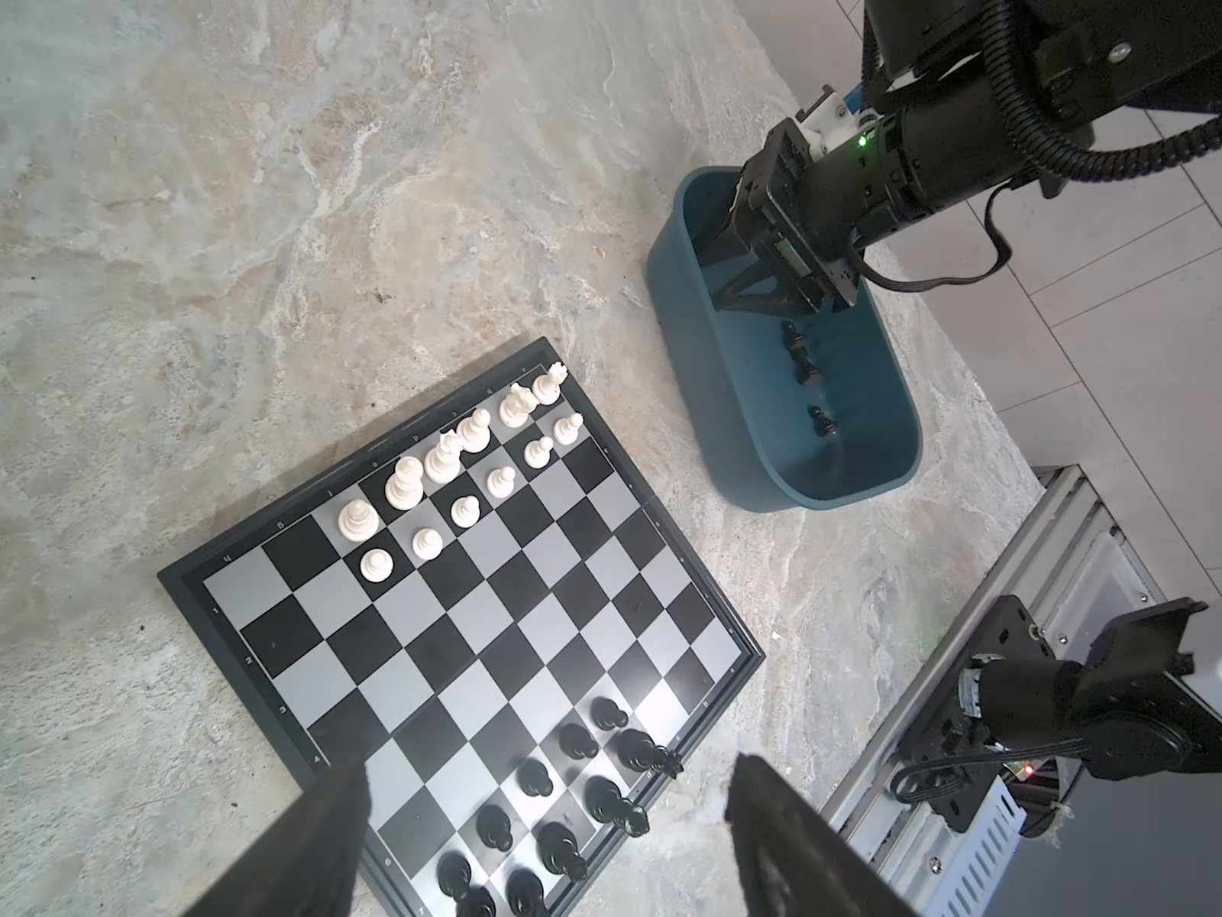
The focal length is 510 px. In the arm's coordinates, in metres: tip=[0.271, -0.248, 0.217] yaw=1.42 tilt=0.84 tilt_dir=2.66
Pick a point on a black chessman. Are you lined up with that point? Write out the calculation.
Black chessman: at (643, 756)
Going straight down, the gripper lands at: (417, 713)
Offset right in the image ≈ 0.127 m
Offset up in the image ≈ -0.024 m
Image right, in the arm's axes = (cos(yaw), sin(yaw)) = (cos(1.42), sin(1.42)) = (0.150, 0.989)
Image up, in the arm's axes = (-sin(yaw), cos(yaw)) = (-0.989, 0.150)
Move = offset right * image right + offset up * image up = 0.127 * (0.150, 0.989) + (-0.024) * (-0.989, 0.150) = (0.043, 0.122) m
Target = tip + move = (0.271, -0.248) + (0.043, 0.122) = (0.314, -0.126) m
Distance to move = sqrt(0.043^2 + 0.122^2) = 0.129 m
Lined up (within 0.02 m)? 0.129 >= 0.02, so no
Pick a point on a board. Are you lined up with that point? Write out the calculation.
Board: at (429, 673)
Going straight down, the gripper lands at: (417, 713)
Offset right in the image ≈ 0.005 m
Offset up in the image ≈ 0.018 m
Image right, in the arm's axes = (cos(yaw), sin(yaw)) = (cos(1.42), sin(1.42)) = (0.150, 0.989)
Image up, in the arm's axes = (-sin(yaw), cos(yaw)) = (-0.989, 0.150)
Move = offset right * image right + offset up * image up = 0.005 * (0.150, 0.989) + 0.018 * (-0.989, 0.150) = (-0.017, 0.008) m
Target = tip + move = (0.271, -0.248) + (-0.017, 0.008) = (0.254, -0.240) m
Distance to move = sqrt((-0.017)^2 + 0.008^2) = 0.019 m
Lined up (within 0.02 m)? 0.019 < 0.02, so yes
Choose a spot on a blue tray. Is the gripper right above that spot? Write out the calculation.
Blue tray: at (872, 444)
Going straight down, the gripper lands at: (417, 713)
Offset right in the image ≈ 0.344 m
Offset up in the image ≈ 0.179 m
Image right, in the arm's axes = (cos(yaw), sin(yaw)) = (cos(1.42), sin(1.42)) = (0.150, 0.989)
Image up, in the arm's axes = (-sin(yaw), cos(yaw)) = (-0.989, 0.150)
Move = offset right * image right + offset up * image up = 0.344 * (0.150, 0.989) + 0.179 * (-0.989, 0.150) = (-0.125, 0.367) m
Target = tip + move = (0.271, -0.248) + (-0.125, 0.367) = (0.146, 0.119) m
Distance to move = sqrt((-0.125)^2 + 0.367^2) = 0.388 m
Lined up (within 0.02 m)? 0.388 >= 0.02, so no
